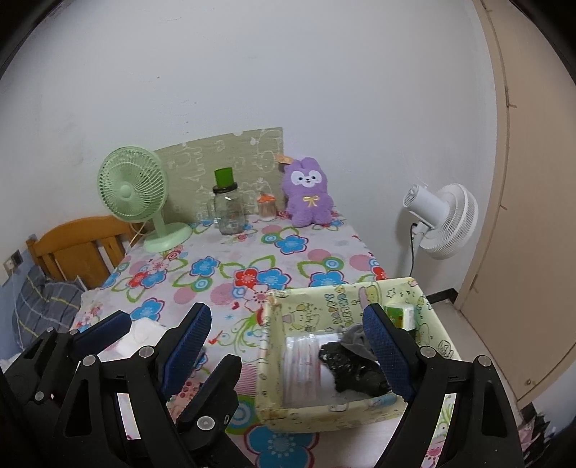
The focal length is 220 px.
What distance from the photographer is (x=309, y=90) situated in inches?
22.60

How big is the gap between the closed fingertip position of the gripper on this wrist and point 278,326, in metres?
0.148

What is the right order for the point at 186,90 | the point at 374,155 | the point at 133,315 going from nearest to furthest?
1. the point at 133,315
2. the point at 186,90
3. the point at 374,155

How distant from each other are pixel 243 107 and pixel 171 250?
0.492 m

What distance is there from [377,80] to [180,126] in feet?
2.251

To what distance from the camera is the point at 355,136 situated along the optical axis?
2.174 ft

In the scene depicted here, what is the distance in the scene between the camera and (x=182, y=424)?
2.04 inches

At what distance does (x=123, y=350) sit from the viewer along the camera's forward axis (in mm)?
249

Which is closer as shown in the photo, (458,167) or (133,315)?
(133,315)

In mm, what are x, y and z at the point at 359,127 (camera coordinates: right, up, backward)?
(248, 404, -648)

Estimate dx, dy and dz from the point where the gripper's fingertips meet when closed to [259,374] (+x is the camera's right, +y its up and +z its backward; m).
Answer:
(-0.025, -0.078, -0.044)

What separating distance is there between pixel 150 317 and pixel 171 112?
0.618 m

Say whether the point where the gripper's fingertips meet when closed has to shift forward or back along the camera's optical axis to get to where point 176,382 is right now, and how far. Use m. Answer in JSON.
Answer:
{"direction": "back", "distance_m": 0.063}

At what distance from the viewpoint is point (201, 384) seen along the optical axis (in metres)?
0.249

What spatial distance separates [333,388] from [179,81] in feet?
2.821

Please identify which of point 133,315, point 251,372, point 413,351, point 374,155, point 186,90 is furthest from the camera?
point 374,155

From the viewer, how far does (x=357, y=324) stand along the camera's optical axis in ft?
0.875

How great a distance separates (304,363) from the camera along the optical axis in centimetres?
26.1

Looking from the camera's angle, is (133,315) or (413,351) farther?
(133,315)

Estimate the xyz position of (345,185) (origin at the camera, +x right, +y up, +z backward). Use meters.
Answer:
(0.210, 0.219, -0.749)

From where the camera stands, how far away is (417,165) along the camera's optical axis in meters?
0.725

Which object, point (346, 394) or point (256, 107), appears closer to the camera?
point (346, 394)

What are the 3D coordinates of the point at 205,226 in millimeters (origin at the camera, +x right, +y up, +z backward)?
(-271, 67, -711)

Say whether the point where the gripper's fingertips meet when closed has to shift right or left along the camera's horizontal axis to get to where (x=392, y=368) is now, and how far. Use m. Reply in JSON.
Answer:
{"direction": "right", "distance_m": 0.043}

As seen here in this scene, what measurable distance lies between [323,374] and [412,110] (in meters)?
0.875

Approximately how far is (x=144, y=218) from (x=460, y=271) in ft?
5.227

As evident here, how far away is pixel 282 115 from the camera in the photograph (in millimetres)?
613
